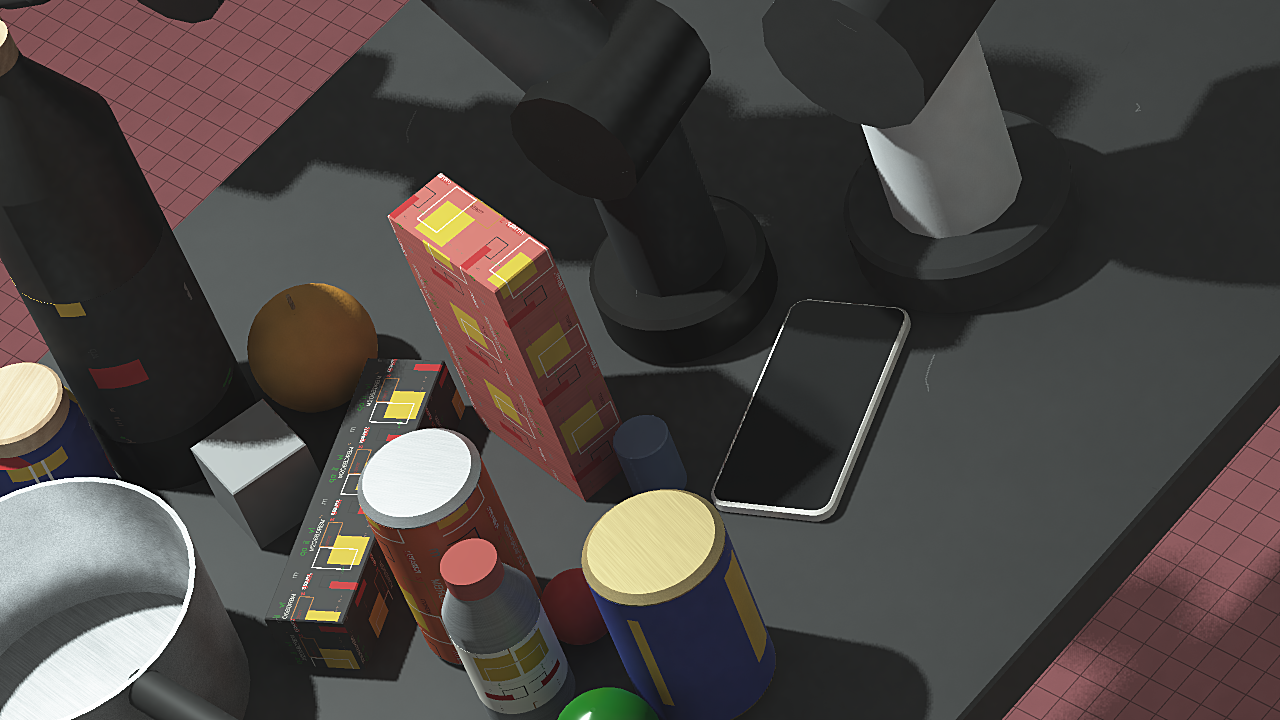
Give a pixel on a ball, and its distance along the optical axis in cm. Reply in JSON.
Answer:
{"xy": [573, 608], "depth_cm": 254.5}

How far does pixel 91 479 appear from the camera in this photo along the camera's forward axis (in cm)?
261.5

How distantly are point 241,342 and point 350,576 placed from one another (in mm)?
245

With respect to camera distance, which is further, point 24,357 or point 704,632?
point 24,357

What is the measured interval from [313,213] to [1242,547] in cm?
111.8

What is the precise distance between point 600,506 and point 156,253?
0.891 feet

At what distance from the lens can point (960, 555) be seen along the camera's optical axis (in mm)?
2544

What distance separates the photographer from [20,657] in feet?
8.76

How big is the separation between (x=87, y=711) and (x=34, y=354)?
1756 mm

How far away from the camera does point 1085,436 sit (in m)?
2.57

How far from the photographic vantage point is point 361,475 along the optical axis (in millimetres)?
2529

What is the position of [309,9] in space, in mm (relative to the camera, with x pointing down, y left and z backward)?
(-314, 296, -4436)

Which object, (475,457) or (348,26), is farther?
(348,26)

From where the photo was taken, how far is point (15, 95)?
2547 mm

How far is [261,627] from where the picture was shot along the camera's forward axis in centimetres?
264.3

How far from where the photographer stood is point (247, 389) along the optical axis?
8.997ft

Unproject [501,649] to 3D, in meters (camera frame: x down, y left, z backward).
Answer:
(0.146, 0.070, -2.497)

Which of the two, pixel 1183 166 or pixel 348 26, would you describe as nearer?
pixel 1183 166

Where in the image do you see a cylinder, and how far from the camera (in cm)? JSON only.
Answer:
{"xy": [648, 455], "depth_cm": 259.5}
